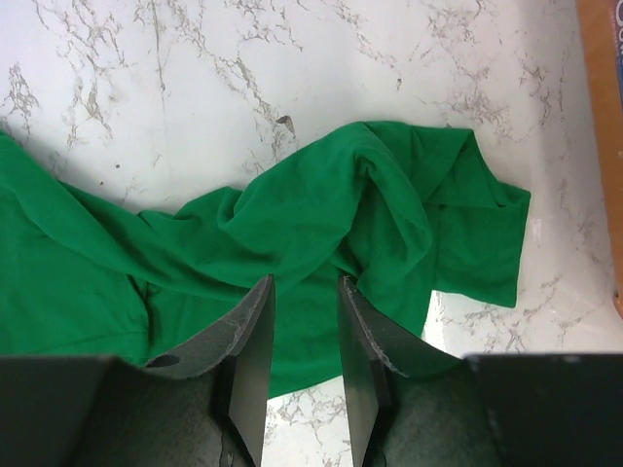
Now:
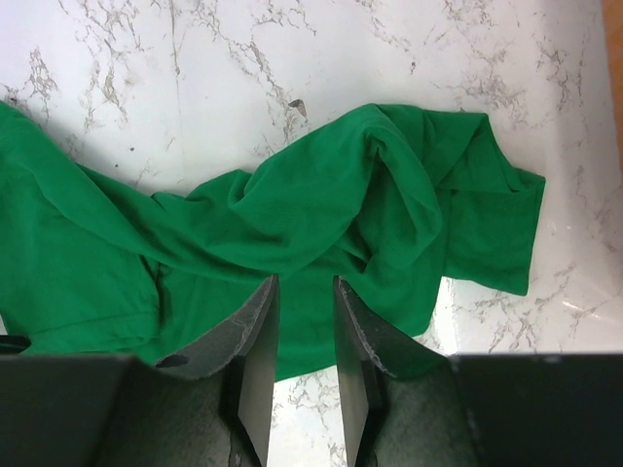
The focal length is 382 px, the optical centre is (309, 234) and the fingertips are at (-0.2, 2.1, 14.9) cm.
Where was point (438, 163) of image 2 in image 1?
[426, 178]
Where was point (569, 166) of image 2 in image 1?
[553, 180]
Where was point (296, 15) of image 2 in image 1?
[282, 31]
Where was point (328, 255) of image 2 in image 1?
[320, 272]
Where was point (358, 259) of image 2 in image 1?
[349, 274]
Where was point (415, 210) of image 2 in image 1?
[405, 228]
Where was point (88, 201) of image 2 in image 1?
[73, 221]
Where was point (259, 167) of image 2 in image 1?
[249, 186]
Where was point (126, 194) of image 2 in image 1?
[111, 212]
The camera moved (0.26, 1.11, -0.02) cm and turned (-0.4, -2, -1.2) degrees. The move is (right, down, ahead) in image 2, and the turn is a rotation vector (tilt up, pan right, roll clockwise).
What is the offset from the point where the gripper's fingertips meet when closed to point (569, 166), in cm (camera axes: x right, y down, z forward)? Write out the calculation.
Same point in image 1: (553, 180)
Lens distortion: small
Without the rotation = (553, 180) rotated by (0.4, 2, 1.2) degrees = (574, 181)
Shift in y = 181 - 166 = 15 px
Pixels from centre = 181 - 234 = -53 px
Depth = (focal length * move down - pixels from centre * move ahead) / shift = (382 * 1.11 - (-53) * (-0.02)) / 15 = (424.02 - 1.06) / 15 = 422.96 / 15 = 28.2 cm
Right of the camera ~ 19.5 cm
Down from the camera ~ -5.1 cm
From the fingertips = (right, down, depth) - fingertips = (19.5, -5.1, 28.2) - (-0.2, 2.1, 14.9) = (19.7, -7.2, 13.3) cm
Between the fingers? no
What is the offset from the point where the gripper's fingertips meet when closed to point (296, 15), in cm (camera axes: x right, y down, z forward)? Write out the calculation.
Same point in image 1: (282, 31)
Lens distortion: small
Without the rotation = (282, 31) rotated by (0.4, 2, 1.2) degrees = (300, 28)
Shift in y = 28 - 15 = 13 px
Pixels from centre = 28 - 234 = -206 px
Depth = (focal length * move down - pixels from centre * move ahead) / shift = (382 * 1.11 - (-206) * (-0.02)) / 13 = (424.02 - 4.12) / 13 = 419.9 / 13 = 32.3 cm
Right of the camera ~ -1.2 cm
Down from the camera ~ -18.8 cm
From the fingertips = (right, down, depth) - fingertips = (-1.2, -18.8, 32.3) - (-0.2, 2.1, 14.9) = (-1.0, -20.9, 17.4) cm
Between the fingers? no
